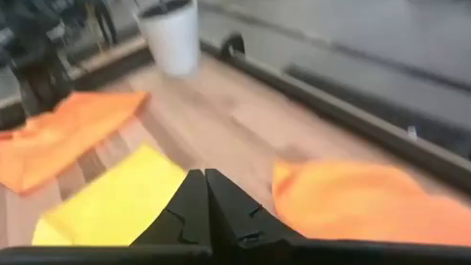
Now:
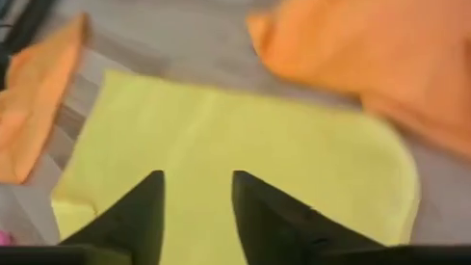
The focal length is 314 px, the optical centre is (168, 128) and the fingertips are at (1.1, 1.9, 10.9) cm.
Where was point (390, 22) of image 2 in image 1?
[382, 221]
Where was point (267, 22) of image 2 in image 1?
[289, 174]
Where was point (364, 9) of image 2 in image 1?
[366, 201]
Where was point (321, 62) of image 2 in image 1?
[322, 223]
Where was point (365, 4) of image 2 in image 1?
[368, 198]
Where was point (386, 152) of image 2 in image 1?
out of view
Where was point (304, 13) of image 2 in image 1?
[320, 181]
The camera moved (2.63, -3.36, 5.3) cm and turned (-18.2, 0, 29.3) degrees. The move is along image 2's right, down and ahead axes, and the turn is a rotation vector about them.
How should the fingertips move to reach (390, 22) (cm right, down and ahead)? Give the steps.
Match in image 1: (382, 221)
Lens distortion: small
Without the rotation = (382, 221) rotated by (18.2, 0, -29.3) degrees = (378, 6)
Shift in y = 6 − 22 = -16 px
Pixels from centre = 6 − 128 = -122 px
Depth = (focal length × move down − pixels from centre × move ahead) ÷ shift = (314 × (-3.36) − (-122) × 5.3) ÷ (-16) = (-1055.04 − (-646.6)) ÷ (-16) = -408.44 ÷ (-16) = 25.5 cm
Right of the camera ≈ 18.3 cm
Down from the camera ≈ -8.7 cm
From the fingertips = (right, down, depth) − fingertips = (18.3, -8.7, 25.5) − (1.1, 1.9, 10.9) = (17.2, -10.6, 14.6) cm
Between the fingers? no
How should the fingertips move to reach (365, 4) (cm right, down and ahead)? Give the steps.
Match in image 1: (368, 198)
Lens distortion: small
Without the rotation = (368, 198) rotated by (18.2, 0, -29.3) degrees = (358, -9)
Shift in y = -9 − 4 = -13 px
Pixels from centre = -9 − 128 = -137 px
Depth = (focal length × move down − pixels from centre × move ahead) ÷ shift = (314 × (-3.36) − (-137) × 5.3) ÷ (-13) = (-1055.04 − (-726.1)) ÷ (-13) = -328.94 ÷ (-13) = 25.3 cm
Right of the camera ≈ 16.0 cm
Down from the camera ≈ -10.1 cm
From the fingertips = (right, down, depth) − fingertips = (16.0, -10.1, 25.3) − (1.1, 1.9, 10.9) = (14.9, -12.0, 14.4) cm
Between the fingers? no
